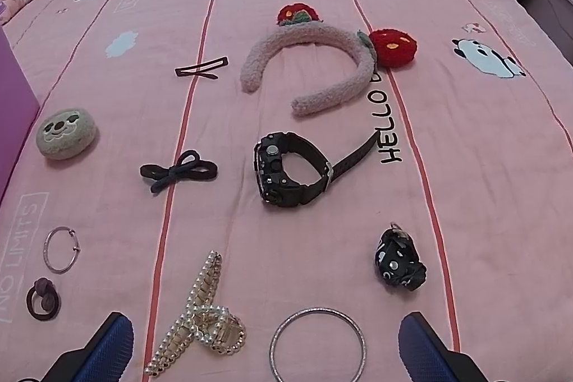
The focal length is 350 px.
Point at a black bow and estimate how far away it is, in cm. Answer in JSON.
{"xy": [191, 165], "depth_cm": 32.1}
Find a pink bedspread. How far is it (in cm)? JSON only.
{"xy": [505, 173], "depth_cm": 30.1}
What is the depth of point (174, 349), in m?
0.255
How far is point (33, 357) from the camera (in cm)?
25.5
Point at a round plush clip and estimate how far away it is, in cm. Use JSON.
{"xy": [66, 132], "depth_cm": 32.9}
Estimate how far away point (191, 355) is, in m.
0.255
